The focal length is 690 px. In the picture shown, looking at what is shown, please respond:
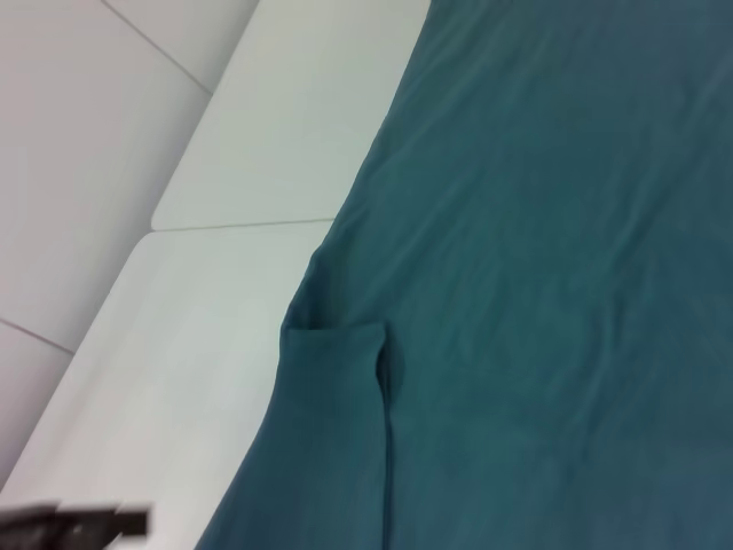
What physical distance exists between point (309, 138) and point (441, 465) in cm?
40.6

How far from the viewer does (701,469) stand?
31.6 cm

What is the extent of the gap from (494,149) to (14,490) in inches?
23.85

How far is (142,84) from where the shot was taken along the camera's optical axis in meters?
0.881

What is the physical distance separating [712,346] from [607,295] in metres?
0.066

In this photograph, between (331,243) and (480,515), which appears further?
(331,243)

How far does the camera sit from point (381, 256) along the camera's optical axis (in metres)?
0.536

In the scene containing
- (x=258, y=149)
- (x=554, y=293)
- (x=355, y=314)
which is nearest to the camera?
(x=554, y=293)

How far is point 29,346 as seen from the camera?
813mm

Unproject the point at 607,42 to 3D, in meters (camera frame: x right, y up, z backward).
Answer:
(0.165, 0.165, -0.494)

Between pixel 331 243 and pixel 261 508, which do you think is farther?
pixel 331 243

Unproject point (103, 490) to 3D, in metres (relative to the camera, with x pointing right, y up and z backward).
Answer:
(-0.241, -0.191, -0.624)

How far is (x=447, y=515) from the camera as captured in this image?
38.7 cm

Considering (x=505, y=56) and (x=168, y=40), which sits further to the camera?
(x=168, y=40)

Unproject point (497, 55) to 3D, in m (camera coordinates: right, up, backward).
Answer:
(0.101, 0.181, -0.569)

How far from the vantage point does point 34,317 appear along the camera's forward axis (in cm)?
81.3

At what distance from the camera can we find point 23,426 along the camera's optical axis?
814mm

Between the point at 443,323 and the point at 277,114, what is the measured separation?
0.417 m

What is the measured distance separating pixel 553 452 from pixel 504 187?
0.647 ft

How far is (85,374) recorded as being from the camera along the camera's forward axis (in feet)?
2.511

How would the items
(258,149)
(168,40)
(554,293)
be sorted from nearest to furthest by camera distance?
(554,293) < (258,149) < (168,40)

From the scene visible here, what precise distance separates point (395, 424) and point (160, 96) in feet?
2.069

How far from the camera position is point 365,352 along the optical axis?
0.489 meters
